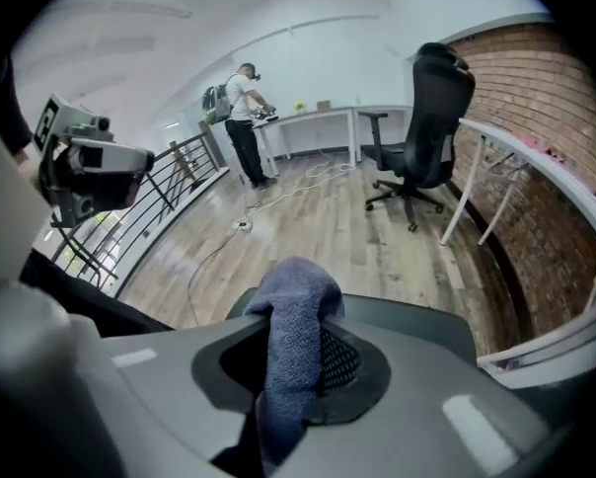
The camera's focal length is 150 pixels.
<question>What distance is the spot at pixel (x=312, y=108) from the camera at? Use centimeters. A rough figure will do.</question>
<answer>181</answer>
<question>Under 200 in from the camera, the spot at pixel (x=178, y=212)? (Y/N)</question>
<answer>Y</answer>
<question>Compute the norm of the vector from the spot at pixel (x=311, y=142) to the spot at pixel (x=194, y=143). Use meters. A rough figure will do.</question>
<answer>2.45</answer>
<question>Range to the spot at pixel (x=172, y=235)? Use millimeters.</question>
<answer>1748</answer>
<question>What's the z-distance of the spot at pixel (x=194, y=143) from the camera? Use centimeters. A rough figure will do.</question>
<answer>249</answer>
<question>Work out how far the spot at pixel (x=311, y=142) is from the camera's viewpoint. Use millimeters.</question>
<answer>2289</answer>
